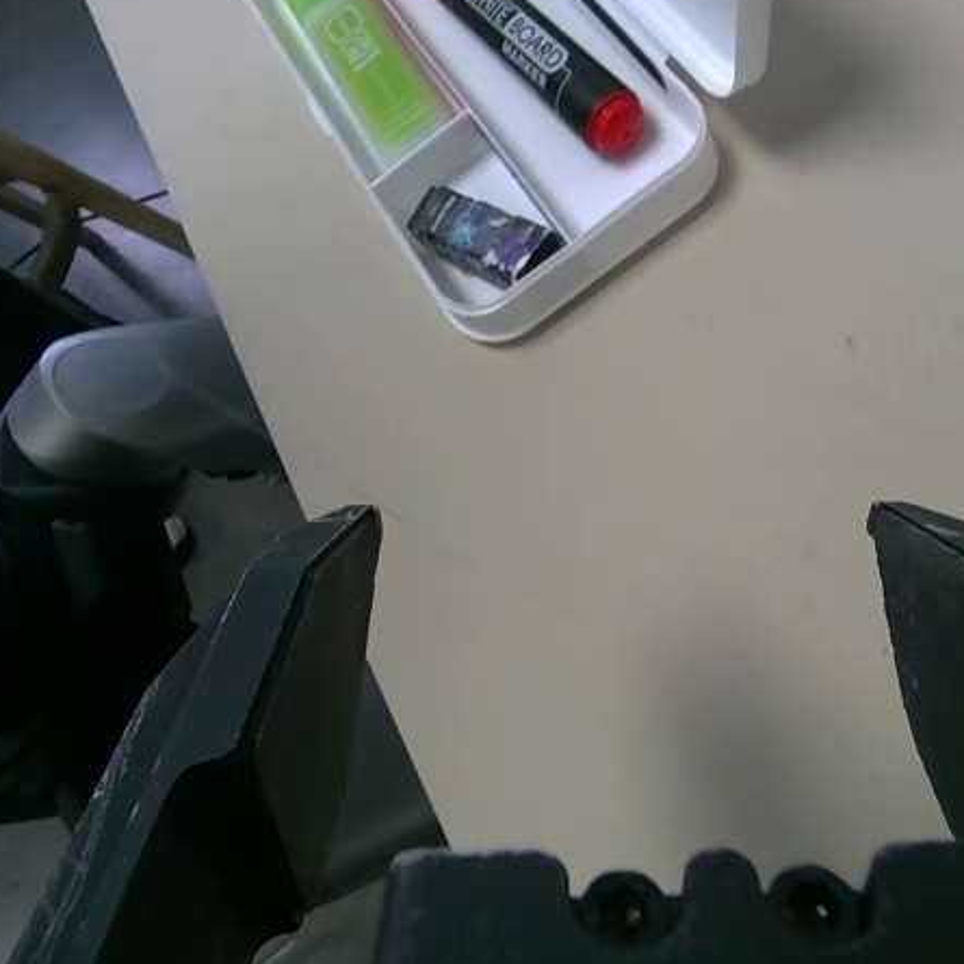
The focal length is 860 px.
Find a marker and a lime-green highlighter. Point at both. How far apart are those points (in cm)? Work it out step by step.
Marker: at (585, 96), depth ≈ 22.8 cm
Lime-green highlighter: at (393, 98), depth ≈ 25.7 cm
Difference across the image ≈ 5.9 cm
Depth difference = 25.7 − 22.8 = 2.9 cm
Straight-line distance = √(difference across the image² + depth difference²) = √(5.9² + 2.9²) = 6.6 cm
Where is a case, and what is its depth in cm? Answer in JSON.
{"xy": [503, 150], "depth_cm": 24.9}
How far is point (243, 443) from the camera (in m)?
0.49
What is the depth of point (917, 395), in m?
0.19
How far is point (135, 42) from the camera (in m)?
0.34
